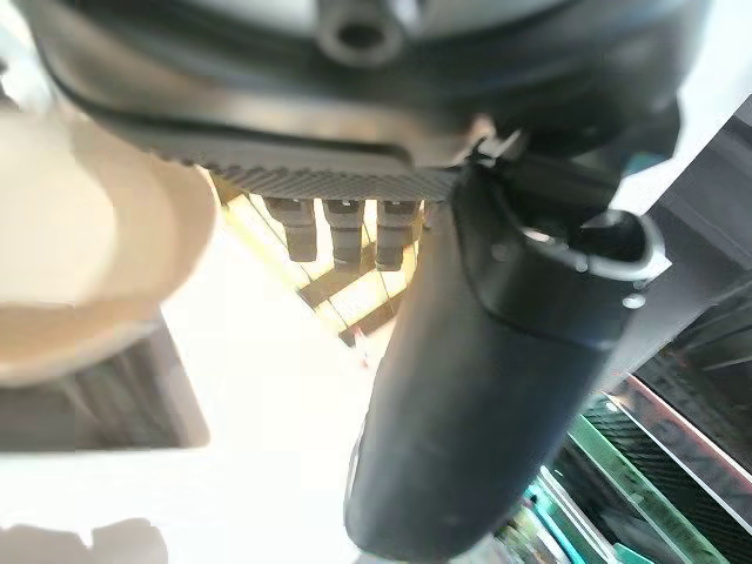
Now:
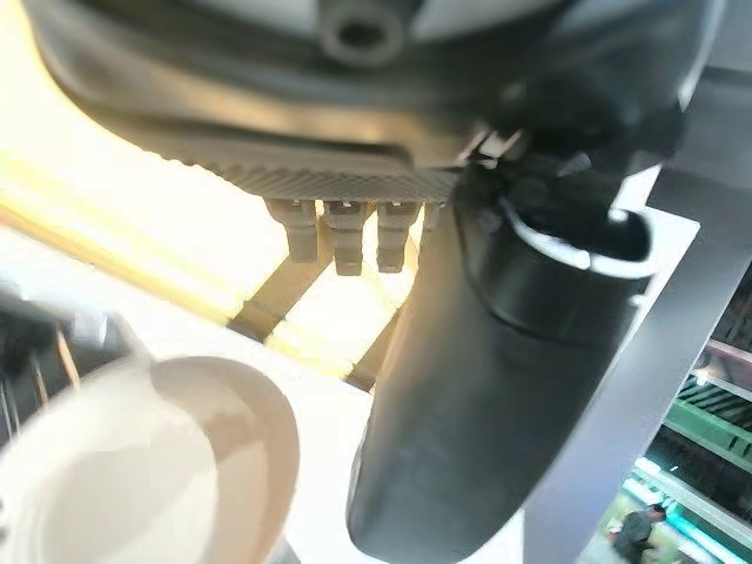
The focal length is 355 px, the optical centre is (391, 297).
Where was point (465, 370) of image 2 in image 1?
on the gripper
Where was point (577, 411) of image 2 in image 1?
on the gripper
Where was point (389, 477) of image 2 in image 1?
on the gripper
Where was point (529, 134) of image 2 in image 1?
on the gripper
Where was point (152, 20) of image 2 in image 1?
on the gripper
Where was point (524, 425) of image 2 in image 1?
on the gripper
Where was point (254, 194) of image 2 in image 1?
on the gripper
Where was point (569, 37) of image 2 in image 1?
on the gripper
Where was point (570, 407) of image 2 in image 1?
on the gripper
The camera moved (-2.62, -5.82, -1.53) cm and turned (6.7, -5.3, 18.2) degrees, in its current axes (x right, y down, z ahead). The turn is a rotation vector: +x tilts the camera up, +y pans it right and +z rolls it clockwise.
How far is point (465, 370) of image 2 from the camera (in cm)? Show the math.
In image 1: it moves with the camera, so can't triangulate
Depth: about 6.1 cm
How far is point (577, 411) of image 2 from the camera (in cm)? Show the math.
In image 1: it moves with the camera, so can't triangulate
Depth: about 6.2 cm
